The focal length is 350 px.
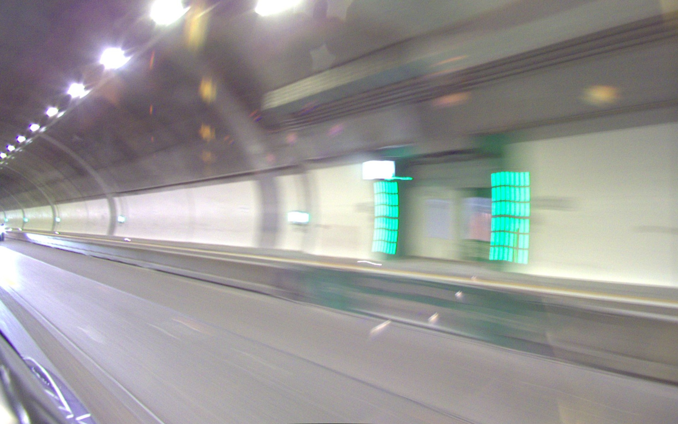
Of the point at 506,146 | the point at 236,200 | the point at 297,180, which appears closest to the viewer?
the point at 506,146

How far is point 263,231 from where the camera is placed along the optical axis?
15385 millimetres

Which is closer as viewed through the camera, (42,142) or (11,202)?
(42,142)

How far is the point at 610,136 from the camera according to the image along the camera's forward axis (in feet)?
23.1

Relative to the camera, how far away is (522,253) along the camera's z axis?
8122 mm

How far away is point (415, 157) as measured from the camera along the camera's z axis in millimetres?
11132

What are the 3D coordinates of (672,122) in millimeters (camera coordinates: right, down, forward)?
(6178, -1574, 6424)

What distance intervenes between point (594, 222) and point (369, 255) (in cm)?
568

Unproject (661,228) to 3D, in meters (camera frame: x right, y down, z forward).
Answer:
(6.21, 0.32, 6.66)

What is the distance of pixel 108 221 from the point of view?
29.2m

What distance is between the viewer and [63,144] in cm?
2506

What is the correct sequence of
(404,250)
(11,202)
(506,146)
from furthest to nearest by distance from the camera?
(11,202) → (404,250) → (506,146)

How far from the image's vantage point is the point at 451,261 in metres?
10.2

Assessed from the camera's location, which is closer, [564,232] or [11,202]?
[564,232]

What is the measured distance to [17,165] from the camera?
35438 mm

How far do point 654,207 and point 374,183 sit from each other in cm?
650

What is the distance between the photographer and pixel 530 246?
803 centimetres

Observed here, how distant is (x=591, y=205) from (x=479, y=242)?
121 inches

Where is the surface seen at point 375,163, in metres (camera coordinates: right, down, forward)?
(1.22, -1.33, 10.25)

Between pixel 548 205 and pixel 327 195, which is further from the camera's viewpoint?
pixel 327 195

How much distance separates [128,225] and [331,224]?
2058cm

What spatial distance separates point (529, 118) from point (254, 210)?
1150 centimetres

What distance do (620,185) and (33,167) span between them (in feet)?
144
